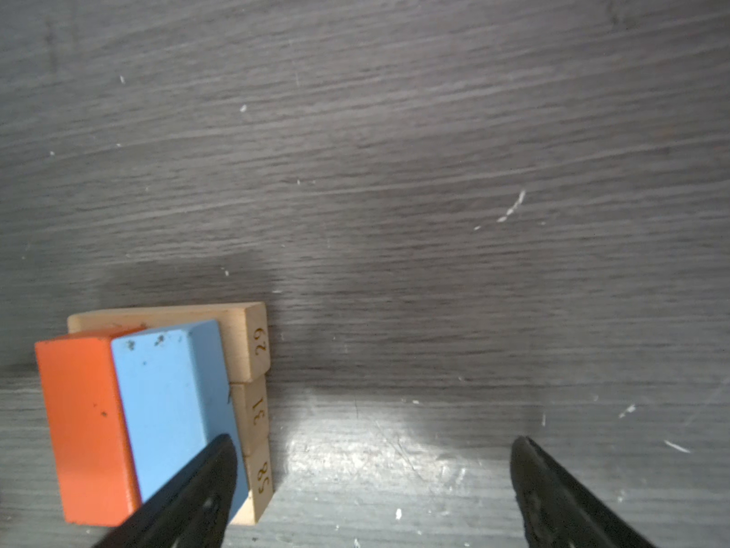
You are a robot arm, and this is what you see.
The displacement from the fingertips to the light blue block at (177, 408) in the end-effector frame is 6.2 centimeters left, 0.9 centimeters up and 0.8 centimeters forward.
Measured in the wrist cam image, the tan cube at (260, 474)'s vertical distance from the end effector's aim line is 2.8 centimeters down.
Aligning the TCP with the tan cube at (260, 474) requires a shift to the left.
As shown by the wrist cam, the gripper reaches the orange block at (74, 358) in aim by moving up.
Measured against the claw, the orange block at (74, 358) lies left.
